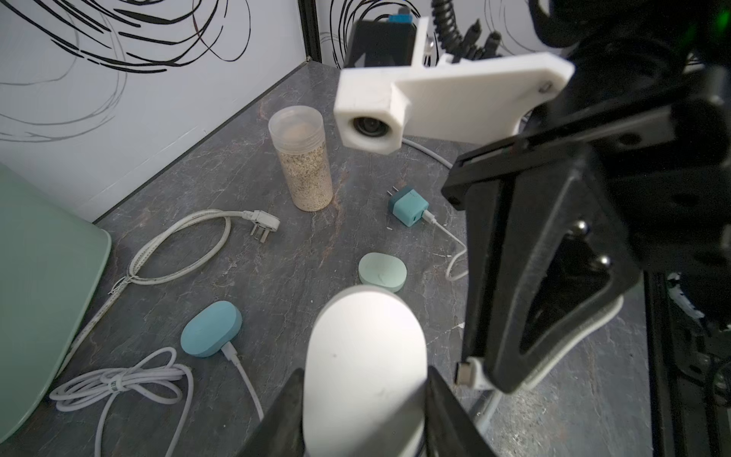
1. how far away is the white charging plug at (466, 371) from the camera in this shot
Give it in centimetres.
It's 10.0 centimetres away.
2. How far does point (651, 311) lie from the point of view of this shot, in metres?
The depth is 0.304 metres.
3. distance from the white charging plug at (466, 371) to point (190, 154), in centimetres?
It comes to 53.0 centimetres.
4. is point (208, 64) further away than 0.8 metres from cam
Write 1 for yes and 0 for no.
0
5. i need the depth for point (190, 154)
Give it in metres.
It's 0.456 metres away.
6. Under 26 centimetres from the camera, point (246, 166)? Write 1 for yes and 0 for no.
0
